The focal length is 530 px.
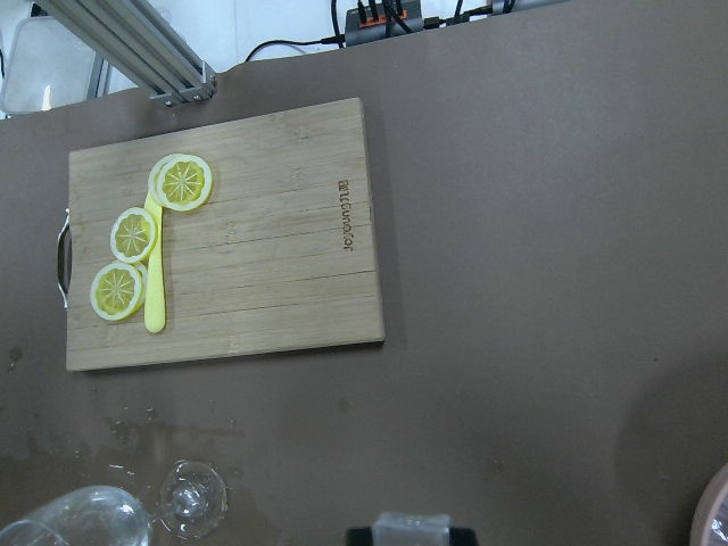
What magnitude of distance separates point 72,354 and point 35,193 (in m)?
0.201

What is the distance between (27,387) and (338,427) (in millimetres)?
345

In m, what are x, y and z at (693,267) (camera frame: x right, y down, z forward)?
(0.278, -0.003, 0.445)

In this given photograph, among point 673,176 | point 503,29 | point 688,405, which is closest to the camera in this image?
point 688,405

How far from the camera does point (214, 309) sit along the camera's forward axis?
1.681 ft

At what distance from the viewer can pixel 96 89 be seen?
27.96 inches

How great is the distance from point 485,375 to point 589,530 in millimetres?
147

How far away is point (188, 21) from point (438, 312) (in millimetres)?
550

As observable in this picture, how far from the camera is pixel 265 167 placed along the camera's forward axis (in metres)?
0.526

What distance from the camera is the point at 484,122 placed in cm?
50.5

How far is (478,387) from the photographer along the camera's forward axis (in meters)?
0.465

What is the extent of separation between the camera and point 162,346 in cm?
51.8

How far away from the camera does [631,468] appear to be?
42.9cm

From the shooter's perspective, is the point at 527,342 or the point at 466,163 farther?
the point at 466,163

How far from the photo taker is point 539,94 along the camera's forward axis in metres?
0.497

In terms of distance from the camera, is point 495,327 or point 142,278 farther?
point 142,278

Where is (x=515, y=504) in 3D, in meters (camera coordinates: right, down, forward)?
(0.127, 0.196, 0.443)

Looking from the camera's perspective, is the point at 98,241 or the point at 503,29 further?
the point at 98,241

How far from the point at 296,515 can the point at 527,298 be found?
11.31 inches

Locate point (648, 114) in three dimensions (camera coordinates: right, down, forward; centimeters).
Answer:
(25.6, -14.2, 47.4)

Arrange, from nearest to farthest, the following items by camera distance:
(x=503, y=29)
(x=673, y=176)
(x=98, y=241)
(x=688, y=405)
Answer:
1. (x=688, y=405)
2. (x=673, y=176)
3. (x=503, y=29)
4. (x=98, y=241)

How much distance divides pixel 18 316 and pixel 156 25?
35.1 centimetres

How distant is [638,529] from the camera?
42.1 centimetres
